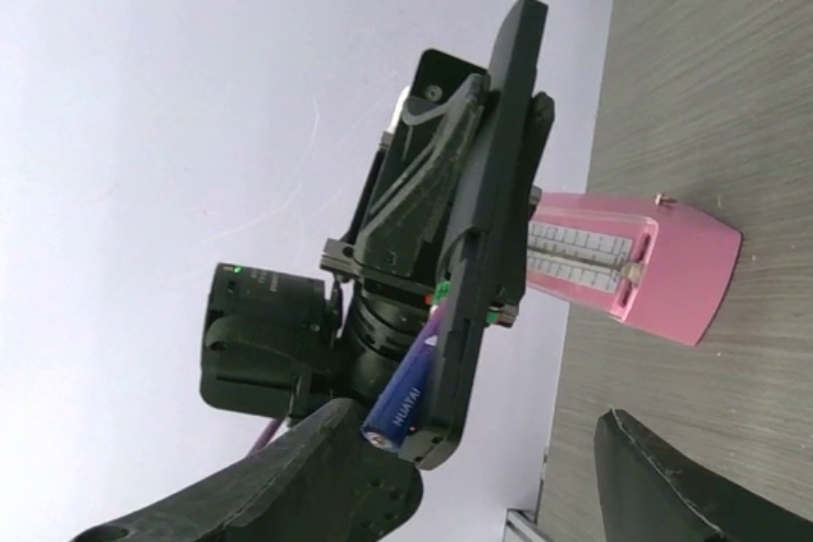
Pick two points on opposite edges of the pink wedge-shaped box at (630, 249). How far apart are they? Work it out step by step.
Physical span: about 8.6 cm
Edges: (607, 310), (649, 202)
Span in the image = sqrt((649 - 607)^2 + (310 - 202)^2) = 116 px
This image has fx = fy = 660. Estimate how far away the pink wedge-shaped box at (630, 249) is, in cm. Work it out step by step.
Depth = focal length * physical span / span in the image = 660 * 8.6 / 116 = 48.9 cm
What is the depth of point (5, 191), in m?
0.638
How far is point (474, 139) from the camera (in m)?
0.201
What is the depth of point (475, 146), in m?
0.197
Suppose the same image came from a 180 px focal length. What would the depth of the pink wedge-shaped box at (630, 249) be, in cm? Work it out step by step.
Depth = focal length * physical span / span in the image = 180 * 8.6 / 116 = 13.3 cm
